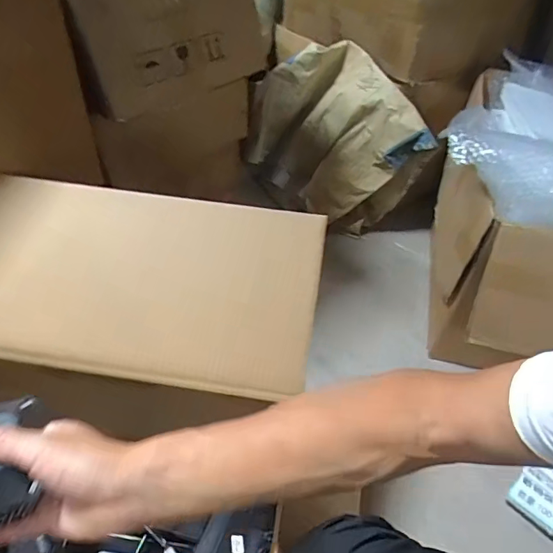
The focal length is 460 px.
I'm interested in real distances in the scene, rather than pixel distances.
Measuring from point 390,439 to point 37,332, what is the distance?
0.396 m

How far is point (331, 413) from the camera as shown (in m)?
0.365

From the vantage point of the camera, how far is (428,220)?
1.223 m

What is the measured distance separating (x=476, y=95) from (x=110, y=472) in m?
1.029

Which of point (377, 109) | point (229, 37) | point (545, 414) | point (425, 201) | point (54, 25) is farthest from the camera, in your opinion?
point (425, 201)

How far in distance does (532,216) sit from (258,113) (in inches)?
29.45

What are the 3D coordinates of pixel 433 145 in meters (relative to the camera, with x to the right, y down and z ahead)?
(0.352, -0.294, 1.027)

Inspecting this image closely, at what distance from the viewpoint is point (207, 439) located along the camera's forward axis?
13.98 inches

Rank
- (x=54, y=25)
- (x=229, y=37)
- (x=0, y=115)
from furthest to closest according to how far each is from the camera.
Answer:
(x=229, y=37), (x=0, y=115), (x=54, y=25)

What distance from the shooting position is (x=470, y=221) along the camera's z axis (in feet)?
2.702

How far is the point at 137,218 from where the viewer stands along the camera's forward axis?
0.544m

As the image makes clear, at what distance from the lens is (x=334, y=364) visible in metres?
1.008

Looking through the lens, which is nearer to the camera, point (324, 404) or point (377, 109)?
point (324, 404)

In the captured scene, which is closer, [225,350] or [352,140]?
[225,350]

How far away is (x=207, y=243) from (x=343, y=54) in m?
0.679

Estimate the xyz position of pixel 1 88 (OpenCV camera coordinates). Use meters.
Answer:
(-0.435, -0.298, 0.725)

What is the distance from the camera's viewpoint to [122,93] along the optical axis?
716 millimetres

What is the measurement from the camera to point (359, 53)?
1052 mm

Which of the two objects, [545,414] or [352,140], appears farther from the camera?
[352,140]

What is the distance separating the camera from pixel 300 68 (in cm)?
107.4

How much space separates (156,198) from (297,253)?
0.595 ft

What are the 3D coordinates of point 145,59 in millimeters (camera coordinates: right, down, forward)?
(-212, -353, 743)

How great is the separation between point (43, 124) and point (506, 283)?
804 mm
